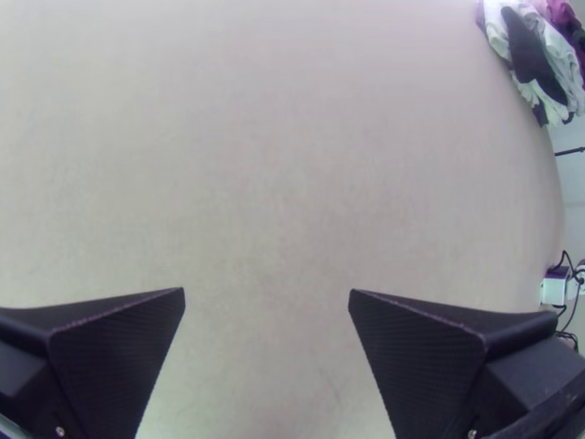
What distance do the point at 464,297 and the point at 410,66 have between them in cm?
25.9

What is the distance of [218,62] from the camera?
0.180m

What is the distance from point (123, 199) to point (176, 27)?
0.466 ft

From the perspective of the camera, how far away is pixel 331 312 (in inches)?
7.87

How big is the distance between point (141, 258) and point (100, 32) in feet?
0.603

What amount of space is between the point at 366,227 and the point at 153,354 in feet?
0.581

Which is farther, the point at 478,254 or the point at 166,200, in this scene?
the point at 478,254

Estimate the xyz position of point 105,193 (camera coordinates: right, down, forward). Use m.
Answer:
(-0.117, -0.017, 0.148)

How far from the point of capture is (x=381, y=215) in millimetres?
221

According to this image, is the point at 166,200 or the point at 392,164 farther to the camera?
the point at 392,164

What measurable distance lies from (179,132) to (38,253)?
12.8 centimetres

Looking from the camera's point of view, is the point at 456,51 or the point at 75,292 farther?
the point at 456,51

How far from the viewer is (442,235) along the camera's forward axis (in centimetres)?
25.0

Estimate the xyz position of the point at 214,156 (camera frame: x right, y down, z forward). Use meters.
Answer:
(-0.051, -0.041, 0.175)

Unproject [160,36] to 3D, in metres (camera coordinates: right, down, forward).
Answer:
(-0.097, -0.143, 0.164)

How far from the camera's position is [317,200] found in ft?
0.657

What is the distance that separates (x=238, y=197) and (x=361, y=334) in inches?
4.61

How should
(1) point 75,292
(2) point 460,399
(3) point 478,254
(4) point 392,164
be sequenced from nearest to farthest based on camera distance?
(2) point 460,399 < (1) point 75,292 < (4) point 392,164 < (3) point 478,254

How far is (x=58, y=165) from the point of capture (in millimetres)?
135

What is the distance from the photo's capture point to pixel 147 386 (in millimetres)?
70

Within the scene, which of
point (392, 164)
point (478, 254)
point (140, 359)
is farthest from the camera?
point (478, 254)

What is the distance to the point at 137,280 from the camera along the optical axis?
153 mm

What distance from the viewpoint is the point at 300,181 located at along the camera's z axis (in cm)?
19.6
